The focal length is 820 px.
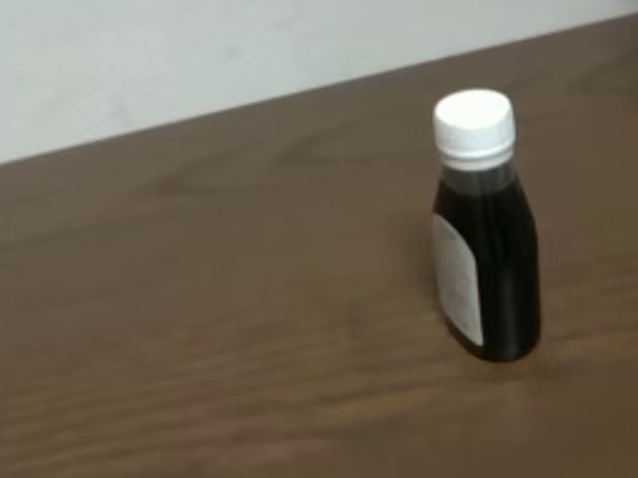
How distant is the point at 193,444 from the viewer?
342 mm

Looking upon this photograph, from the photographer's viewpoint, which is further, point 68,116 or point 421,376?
point 68,116

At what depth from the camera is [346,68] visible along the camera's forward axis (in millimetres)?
615

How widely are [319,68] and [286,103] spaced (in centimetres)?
3.7

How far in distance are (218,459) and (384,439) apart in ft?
0.219

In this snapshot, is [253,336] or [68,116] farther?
[68,116]

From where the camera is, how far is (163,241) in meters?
0.478

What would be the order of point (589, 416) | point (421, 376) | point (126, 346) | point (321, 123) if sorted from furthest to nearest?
point (321, 123), point (126, 346), point (421, 376), point (589, 416)

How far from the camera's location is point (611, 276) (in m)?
0.379

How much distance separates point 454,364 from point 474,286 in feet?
0.142

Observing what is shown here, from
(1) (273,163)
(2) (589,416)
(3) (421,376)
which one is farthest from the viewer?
(1) (273,163)

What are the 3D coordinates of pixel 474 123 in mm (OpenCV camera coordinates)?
(57, -42, 293)

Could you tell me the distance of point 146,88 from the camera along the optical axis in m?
0.598

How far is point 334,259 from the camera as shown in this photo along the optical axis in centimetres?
43.2

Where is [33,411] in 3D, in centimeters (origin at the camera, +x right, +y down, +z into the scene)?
(-12.9, 7.8, 37.7)

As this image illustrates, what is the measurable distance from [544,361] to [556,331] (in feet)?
0.062

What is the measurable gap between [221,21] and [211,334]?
0.894ft

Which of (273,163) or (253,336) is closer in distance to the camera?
(253,336)

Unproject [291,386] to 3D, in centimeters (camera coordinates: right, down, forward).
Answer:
(-1.2, 6.4, 35.9)

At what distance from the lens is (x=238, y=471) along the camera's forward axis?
1.069ft

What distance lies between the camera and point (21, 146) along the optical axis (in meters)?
0.607

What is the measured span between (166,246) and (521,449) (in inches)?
9.68

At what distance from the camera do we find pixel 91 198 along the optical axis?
1.770ft
